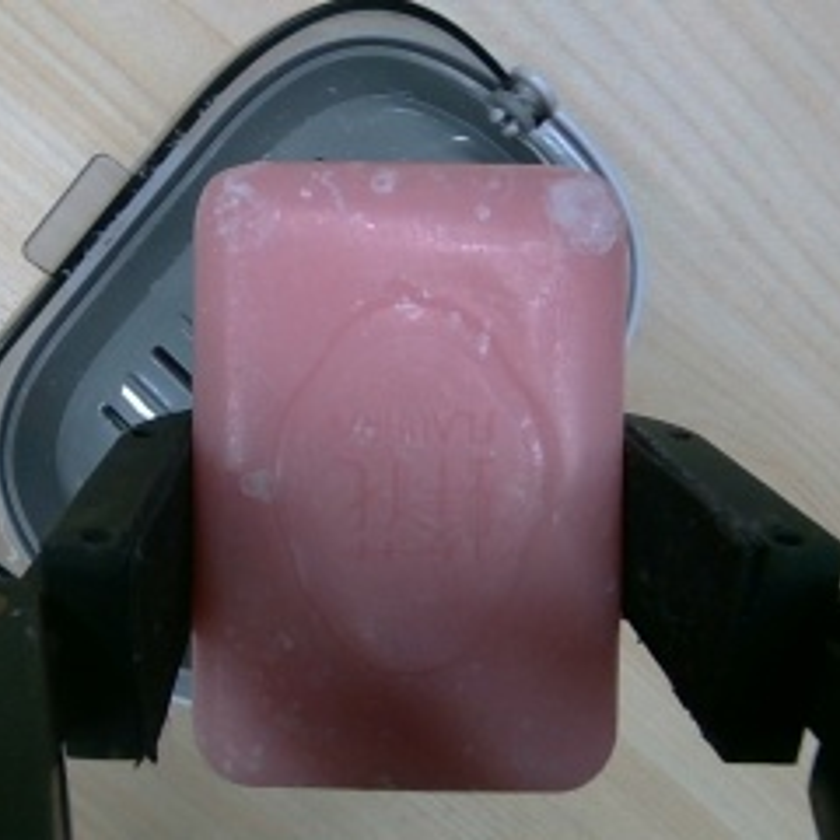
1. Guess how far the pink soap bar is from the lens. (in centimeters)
About 8.4 cm.
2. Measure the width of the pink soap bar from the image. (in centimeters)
About 4.8 cm.
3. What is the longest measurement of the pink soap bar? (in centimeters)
About 7.2 cm.
